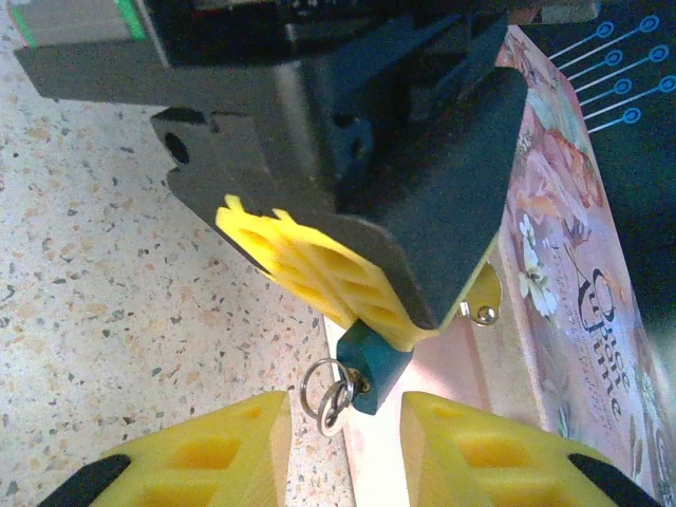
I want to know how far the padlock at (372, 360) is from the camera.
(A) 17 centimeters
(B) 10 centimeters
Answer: B
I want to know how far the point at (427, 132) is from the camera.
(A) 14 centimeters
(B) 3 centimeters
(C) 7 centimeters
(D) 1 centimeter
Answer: C
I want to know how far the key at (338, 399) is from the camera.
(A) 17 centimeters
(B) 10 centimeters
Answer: B
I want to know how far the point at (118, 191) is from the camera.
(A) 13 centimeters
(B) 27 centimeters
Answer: A
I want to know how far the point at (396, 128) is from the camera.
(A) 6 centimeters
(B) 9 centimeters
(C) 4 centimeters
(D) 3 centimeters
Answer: A
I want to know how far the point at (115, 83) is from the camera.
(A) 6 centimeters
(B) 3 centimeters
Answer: A
